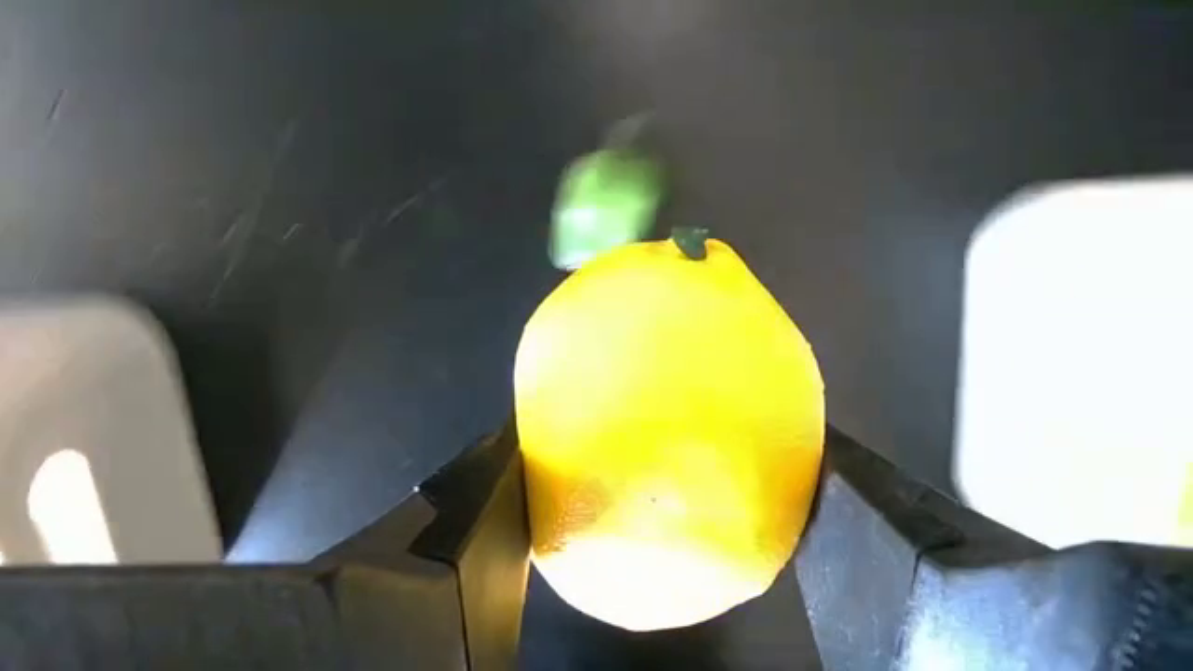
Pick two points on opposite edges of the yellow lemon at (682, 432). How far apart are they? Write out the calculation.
Physical size ≈ 4.4 cm
Opposite edges: (518, 449), (824, 418)
Apparent size = √((824 − 518)² + (449 − 418)²) = 308 px
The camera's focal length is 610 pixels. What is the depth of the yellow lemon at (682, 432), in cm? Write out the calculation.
Distance from the camera = focal length × physical size ÷ apparent size = 610 × 4.4 ÷ 308 = 8.7 cm
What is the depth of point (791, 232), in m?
0.19
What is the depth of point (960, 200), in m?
0.19
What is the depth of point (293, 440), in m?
0.22
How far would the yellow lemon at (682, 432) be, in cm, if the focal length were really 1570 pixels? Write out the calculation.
Distance from the camera = focal length × physical size ÷ apparent size = 1570 × 4.4 ÷ 308 = 22.4 cm
